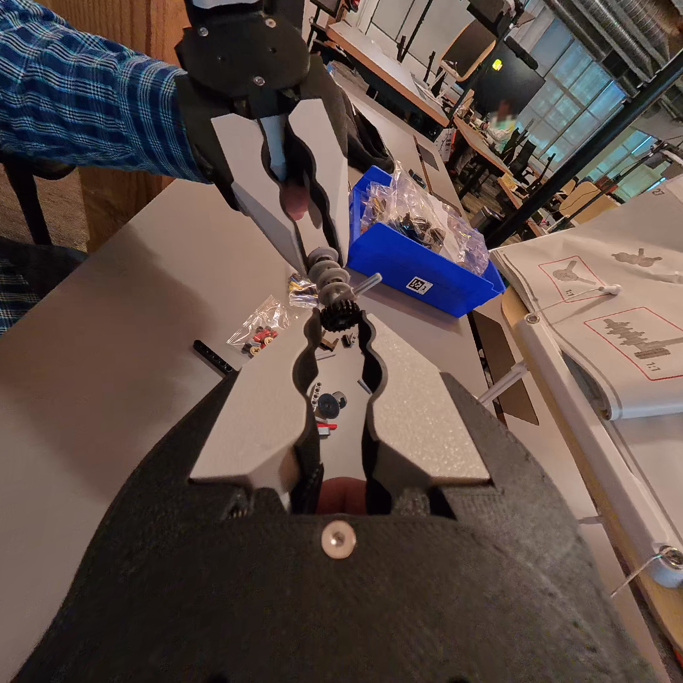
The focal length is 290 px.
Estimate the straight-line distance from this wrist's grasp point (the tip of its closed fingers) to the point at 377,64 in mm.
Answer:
1927

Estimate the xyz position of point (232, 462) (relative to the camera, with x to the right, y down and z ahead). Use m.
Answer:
(-0.025, 0.028, 0.066)

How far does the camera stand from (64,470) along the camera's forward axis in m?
0.20

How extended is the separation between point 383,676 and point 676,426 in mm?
302

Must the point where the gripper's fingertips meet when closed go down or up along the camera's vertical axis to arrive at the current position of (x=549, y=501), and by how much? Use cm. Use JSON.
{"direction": "down", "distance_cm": 4.8}

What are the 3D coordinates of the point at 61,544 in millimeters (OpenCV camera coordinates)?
(-176, 128, 180)

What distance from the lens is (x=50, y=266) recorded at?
0.33 m

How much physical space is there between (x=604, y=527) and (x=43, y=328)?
74.7 centimetres

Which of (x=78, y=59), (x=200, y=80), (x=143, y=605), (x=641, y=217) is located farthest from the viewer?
(x=641, y=217)

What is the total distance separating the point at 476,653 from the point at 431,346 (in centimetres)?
47.5

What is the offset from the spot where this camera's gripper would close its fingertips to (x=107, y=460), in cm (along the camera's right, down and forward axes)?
(-17.4, 10.3, 6.0)

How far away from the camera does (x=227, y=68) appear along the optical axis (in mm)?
163

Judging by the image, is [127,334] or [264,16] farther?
[127,334]

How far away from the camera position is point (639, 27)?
4.57 meters

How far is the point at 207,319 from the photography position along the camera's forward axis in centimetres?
31.7

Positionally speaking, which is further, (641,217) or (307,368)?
(641,217)

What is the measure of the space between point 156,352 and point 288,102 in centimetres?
23.3

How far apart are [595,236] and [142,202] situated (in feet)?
2.96

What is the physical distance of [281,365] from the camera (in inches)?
3.76

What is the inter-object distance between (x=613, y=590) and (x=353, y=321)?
0.54 m

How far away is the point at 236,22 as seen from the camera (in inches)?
6.61

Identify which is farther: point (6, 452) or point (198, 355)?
point (198, 355)

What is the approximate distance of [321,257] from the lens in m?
0.16

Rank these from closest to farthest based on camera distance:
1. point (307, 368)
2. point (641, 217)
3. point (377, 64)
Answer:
point (307, 368) < point (641, 217) < point (377, 64)

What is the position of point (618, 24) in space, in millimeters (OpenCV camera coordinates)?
(4435, -5079, 4589)

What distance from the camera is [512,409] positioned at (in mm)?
504

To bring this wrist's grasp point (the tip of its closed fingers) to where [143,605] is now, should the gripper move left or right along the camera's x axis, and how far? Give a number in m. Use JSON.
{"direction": "left", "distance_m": 0.030}
